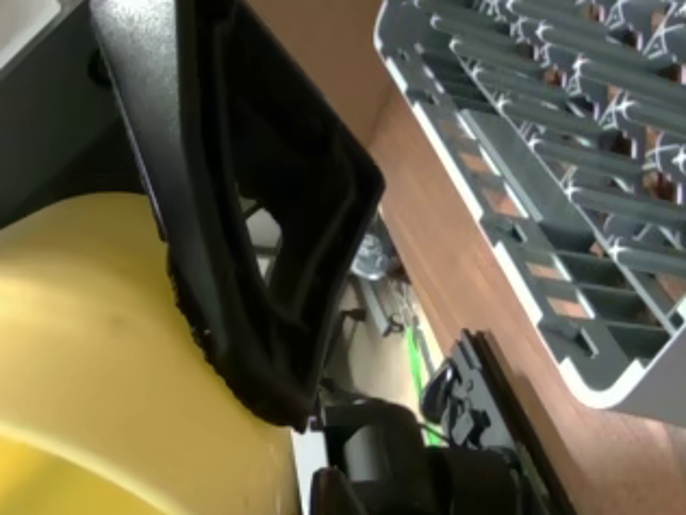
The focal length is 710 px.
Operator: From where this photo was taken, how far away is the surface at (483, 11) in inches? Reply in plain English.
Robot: The surface at (483, 11) sits about 24.4 inches away.
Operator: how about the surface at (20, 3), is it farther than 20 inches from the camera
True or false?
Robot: false
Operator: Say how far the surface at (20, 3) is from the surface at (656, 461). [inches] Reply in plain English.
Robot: Somewhere around 16.1 inches.
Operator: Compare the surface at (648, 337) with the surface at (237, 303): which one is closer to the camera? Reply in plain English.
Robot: The surface at (237, 303) is nearer.
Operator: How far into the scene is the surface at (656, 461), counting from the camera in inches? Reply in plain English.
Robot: Close to 16.8 inches.
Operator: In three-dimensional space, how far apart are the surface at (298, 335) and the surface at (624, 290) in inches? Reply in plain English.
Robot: About 14.7 inches apart.
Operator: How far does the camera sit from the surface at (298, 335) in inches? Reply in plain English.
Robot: It's 3.9 inches away.
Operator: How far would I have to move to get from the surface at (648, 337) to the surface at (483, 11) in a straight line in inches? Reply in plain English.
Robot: 13.7 inches or so.
